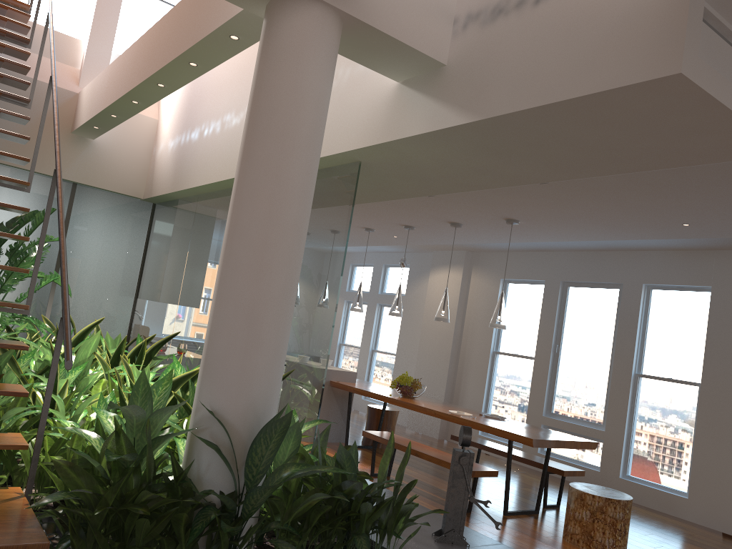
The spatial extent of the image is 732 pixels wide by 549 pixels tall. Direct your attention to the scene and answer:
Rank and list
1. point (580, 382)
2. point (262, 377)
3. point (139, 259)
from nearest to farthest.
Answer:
1. point (262, 377)
2. point (139, 259)
3. point (580, 382)

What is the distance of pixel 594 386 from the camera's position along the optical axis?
7.36 m

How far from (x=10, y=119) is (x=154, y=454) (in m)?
2.92

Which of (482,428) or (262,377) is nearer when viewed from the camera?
(262,377)

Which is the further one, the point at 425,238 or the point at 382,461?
the point at 425,238

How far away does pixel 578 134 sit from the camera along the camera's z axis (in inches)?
105

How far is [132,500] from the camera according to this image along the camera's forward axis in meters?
2.20

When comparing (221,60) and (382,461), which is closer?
(382,461)

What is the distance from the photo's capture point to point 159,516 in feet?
6.93

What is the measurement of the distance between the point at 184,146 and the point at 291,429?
12.2ft

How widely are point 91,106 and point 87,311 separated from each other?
1964 millimetres

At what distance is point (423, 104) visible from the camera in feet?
9.83

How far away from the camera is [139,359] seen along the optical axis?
454 cm

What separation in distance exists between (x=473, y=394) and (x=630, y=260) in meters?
2.81

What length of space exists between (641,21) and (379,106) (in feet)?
4.71

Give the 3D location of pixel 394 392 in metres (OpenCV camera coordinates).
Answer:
(0.31, 1.32, 7.05)

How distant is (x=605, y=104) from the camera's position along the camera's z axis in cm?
231

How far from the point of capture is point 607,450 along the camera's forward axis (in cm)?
701

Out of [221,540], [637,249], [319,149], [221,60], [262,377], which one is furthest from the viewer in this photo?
[637,249]

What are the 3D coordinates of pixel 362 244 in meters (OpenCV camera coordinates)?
(-0.06, -0.43, 8.90)

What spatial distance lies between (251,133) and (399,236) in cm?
532

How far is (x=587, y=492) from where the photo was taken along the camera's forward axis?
4739 millimetres

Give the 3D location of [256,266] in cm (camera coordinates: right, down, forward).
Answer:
(-42, -3, 241)
